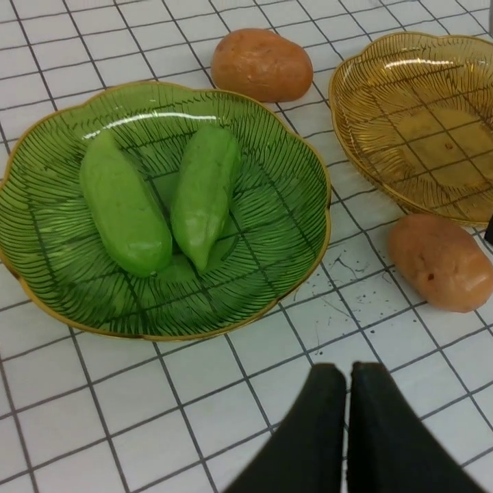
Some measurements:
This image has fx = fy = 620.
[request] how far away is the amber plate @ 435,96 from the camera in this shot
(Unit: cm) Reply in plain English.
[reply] It's about 64.8 cm away.
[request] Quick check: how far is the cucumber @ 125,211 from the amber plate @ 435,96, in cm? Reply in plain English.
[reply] 35.3 cm
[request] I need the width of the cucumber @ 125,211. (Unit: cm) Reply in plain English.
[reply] Just about 4.5 cm.
